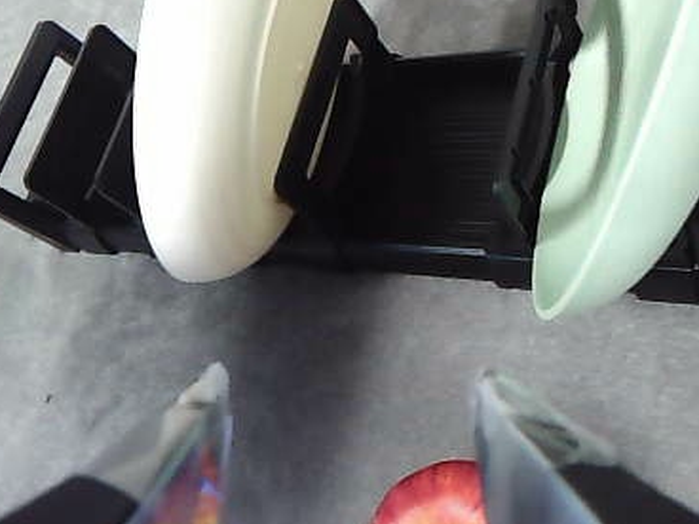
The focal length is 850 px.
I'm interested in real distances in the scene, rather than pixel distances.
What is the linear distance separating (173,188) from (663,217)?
16.0 cm

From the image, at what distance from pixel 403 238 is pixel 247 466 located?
0.419ft

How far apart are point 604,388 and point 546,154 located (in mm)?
97

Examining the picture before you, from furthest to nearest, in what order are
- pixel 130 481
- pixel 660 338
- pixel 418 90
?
1. pixel 418 90
2. pixel 660 338
3. pixel 130 481

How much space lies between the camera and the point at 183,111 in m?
0.28

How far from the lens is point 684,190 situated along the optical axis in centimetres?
21.3

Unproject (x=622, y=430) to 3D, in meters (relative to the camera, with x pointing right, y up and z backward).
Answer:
(0.102, -0.063, -0.323)

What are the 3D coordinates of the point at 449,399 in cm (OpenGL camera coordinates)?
(4.2, -5.8, -36.3)

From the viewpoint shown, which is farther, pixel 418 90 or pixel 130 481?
pixel 418 90

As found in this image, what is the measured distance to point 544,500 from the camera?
0.10 m

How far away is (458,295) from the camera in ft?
1.25

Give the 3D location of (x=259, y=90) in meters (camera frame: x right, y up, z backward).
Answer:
(-0.032, 0.062, -0.306)

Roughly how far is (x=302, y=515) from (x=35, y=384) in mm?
204

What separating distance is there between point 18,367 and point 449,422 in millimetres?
280

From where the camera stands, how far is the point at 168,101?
10.89 inches

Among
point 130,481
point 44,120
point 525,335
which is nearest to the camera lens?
point 130,481

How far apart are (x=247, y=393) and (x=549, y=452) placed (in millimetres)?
323

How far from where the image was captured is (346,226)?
407mm

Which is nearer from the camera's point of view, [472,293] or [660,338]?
[660,338]

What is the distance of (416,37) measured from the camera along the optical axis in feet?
1.50

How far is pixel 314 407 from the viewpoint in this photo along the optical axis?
1.293 feet

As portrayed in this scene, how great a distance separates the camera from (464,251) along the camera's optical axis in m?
0.36

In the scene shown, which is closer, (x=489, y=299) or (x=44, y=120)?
(x=489, y=299)
